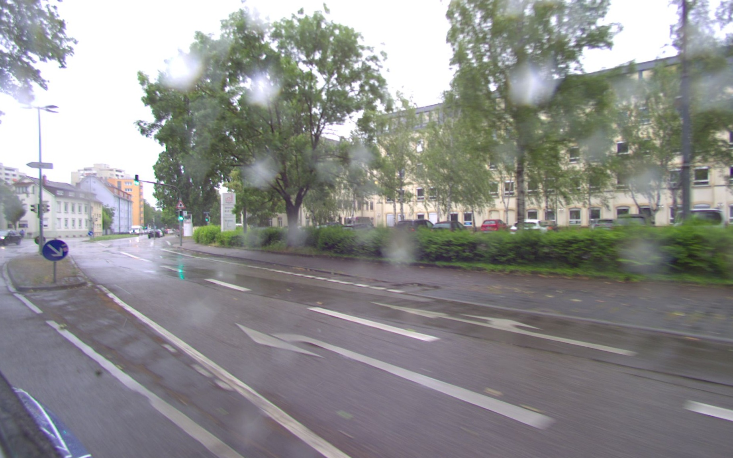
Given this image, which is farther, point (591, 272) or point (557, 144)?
point (557, 144)

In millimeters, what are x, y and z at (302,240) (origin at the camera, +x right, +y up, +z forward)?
(-3642, -648, 22804)

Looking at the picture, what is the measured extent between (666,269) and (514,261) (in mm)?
4052

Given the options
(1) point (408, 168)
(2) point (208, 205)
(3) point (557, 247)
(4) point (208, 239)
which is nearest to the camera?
(3) point (557, 247)

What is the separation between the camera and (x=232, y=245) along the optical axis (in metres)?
29.2

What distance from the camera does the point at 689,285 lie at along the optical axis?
9922 mm

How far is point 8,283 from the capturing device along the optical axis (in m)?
12.1

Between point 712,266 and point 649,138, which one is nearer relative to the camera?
point 712,266

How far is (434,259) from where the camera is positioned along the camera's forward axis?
15421 mm

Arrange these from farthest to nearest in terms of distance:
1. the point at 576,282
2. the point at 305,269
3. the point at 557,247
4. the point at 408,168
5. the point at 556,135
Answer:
the point at 408,168 > the point at 305,269 > the point at 556,135 > the point at 557,247 > the point at 576,282

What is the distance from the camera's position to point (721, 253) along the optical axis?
9.71 meters

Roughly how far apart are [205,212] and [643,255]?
68516 mm

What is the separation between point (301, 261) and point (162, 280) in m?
7.69

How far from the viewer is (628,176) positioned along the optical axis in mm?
37219

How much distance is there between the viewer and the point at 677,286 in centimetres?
1006

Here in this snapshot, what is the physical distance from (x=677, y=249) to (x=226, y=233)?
92.2ft

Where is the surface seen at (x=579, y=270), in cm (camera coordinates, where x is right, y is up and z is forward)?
(629, -119, 1178)

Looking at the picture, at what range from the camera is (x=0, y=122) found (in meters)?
19.4

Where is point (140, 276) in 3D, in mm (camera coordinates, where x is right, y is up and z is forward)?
(-7898, -1599, 13923)

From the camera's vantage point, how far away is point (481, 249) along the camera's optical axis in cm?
1427

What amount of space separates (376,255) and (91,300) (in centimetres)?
1076

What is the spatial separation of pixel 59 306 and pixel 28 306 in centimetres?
58

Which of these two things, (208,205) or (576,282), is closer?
(576,282)
